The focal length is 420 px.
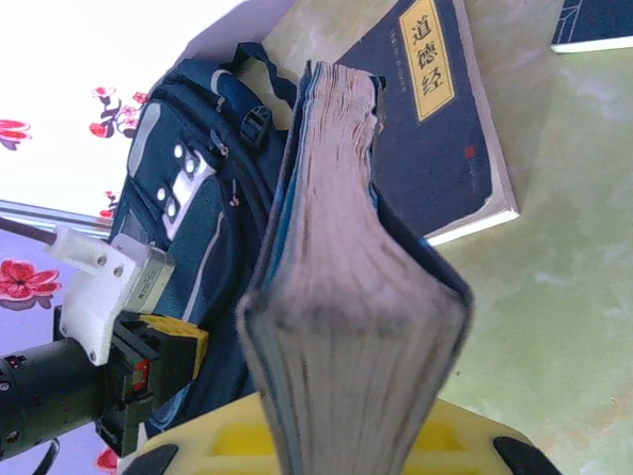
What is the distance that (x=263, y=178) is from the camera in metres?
0.362

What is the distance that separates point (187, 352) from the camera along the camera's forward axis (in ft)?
1.014

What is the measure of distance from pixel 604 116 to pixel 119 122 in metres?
0.581

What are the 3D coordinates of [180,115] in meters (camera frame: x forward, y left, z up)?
(0.483, 0.157, 0.141)

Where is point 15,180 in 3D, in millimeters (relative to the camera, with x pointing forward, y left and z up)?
(671, 483, 91)

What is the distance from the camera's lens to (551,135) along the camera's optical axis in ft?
0.722

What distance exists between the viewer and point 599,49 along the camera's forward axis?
20.8cm

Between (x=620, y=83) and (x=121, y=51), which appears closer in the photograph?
(x=620, y=83)

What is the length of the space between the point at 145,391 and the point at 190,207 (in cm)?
21.7

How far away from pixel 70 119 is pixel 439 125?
52.5 cm

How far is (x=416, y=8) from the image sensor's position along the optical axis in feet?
0.949

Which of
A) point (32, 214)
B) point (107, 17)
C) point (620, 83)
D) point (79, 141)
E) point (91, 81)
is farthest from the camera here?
point (32, 214)

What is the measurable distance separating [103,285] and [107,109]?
1.286 feet

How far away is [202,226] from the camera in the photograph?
1.319 ft

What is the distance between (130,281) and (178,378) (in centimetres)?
9.1

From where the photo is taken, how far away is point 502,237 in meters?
0.233

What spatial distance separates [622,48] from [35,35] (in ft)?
1.778

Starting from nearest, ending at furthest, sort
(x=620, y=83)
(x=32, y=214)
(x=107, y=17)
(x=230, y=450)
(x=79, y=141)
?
(x=230, y=450), (x=620, y=83), (x=107, y=17), (x=79, y=141), (x=32, y=214)

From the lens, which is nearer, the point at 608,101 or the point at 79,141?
the point at 608,101

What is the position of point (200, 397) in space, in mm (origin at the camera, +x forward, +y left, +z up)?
(364, 101, -139)

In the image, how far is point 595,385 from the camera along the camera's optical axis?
18.8 cm

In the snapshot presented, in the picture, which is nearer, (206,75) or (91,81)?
(206,75)

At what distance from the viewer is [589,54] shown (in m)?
0.211
